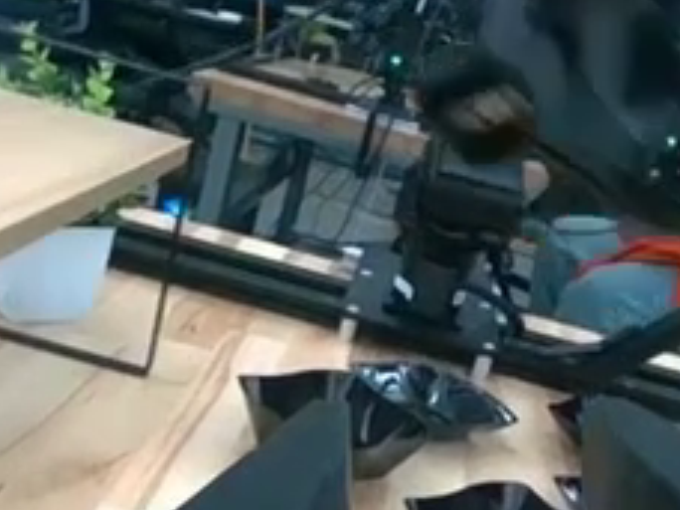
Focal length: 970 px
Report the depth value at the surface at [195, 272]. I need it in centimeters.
79.1
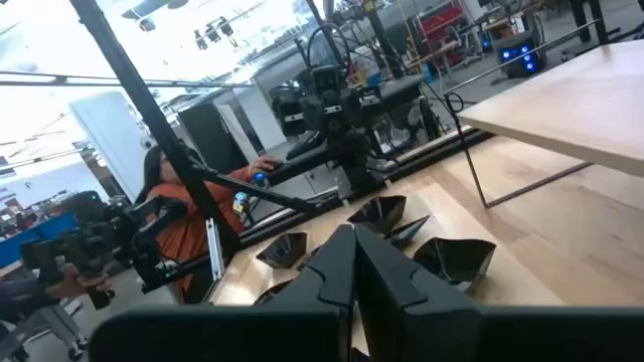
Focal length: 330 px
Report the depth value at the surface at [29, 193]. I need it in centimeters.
346.5
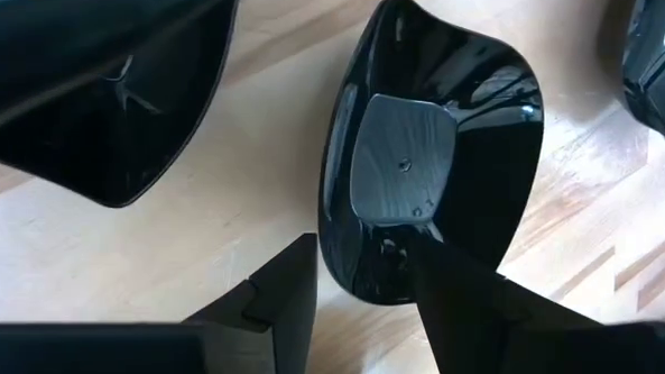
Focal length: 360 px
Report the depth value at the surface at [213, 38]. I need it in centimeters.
9.1
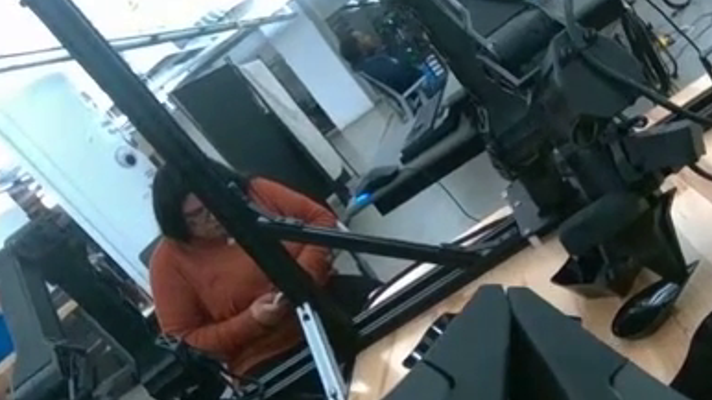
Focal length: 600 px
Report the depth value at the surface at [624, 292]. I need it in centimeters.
54.3
